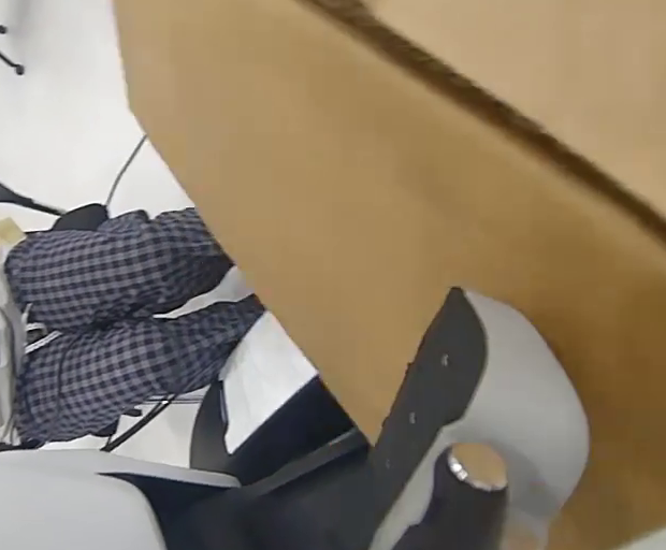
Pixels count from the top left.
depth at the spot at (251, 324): 32.5 in
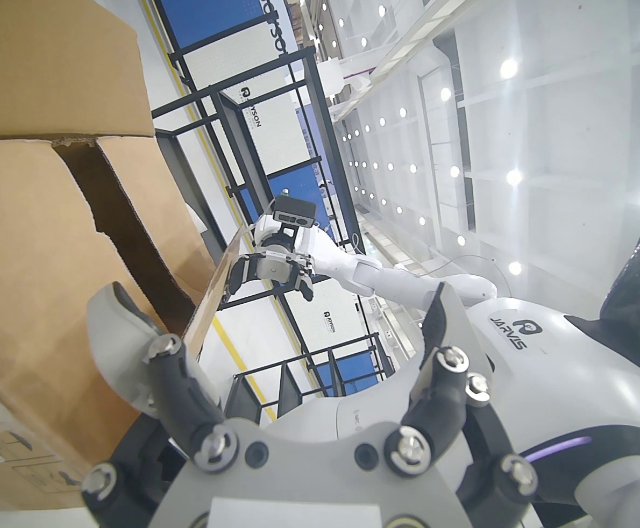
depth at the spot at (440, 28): 166.6 in
